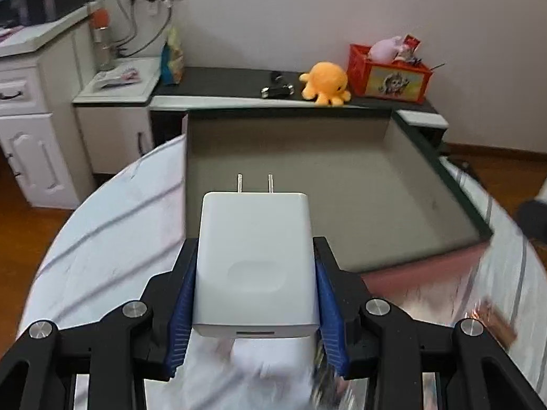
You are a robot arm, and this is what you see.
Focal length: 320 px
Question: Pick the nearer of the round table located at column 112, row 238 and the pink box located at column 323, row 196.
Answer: round table

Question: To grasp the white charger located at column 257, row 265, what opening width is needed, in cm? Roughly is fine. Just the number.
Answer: 4

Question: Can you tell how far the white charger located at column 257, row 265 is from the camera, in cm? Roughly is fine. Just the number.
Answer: 10

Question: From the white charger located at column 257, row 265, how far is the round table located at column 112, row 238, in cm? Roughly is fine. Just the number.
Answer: 23

